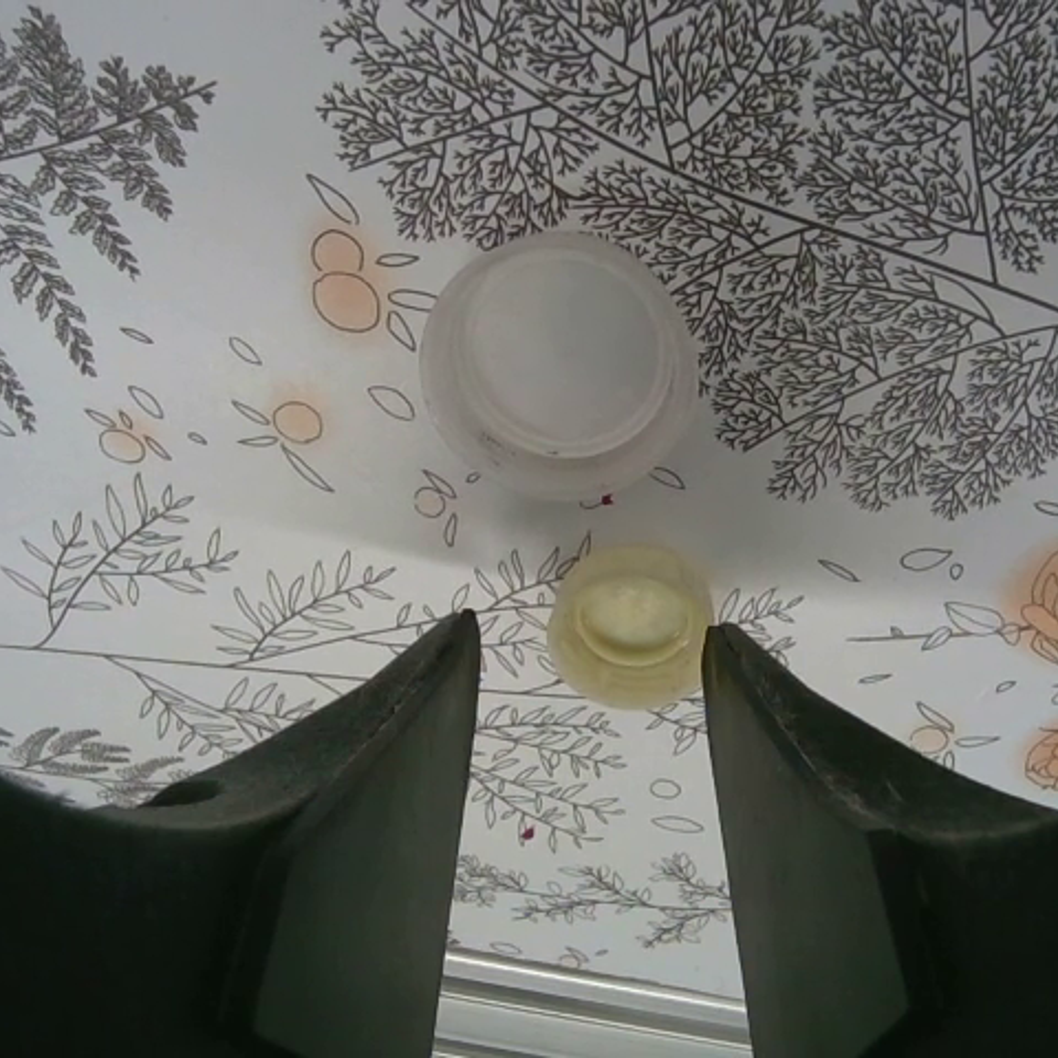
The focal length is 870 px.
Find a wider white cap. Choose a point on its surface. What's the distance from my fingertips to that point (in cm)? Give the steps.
Where the fingertips would meet: pixel (589, 637), depth ≈ 14.9 cm
Wider white cap: pixel (558, 366), depth ≈ 13.6 cm
Forward = object depth - fingertip depth = 13.6 - 14.9 = -1.3 cm
Right of the fingertips ≈ -0.5 cm
Down from the fingertips ≈ -4.4 cm
Distance = √(forward² + right² + down²) = √((-1.3)² + (-0.5)² + (-4.4)²) = 4.6 cm
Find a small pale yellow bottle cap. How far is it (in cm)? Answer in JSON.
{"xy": [631, 622], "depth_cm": 15.8}
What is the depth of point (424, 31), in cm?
11.9
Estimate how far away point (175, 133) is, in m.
0.128
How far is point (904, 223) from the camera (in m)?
0.127
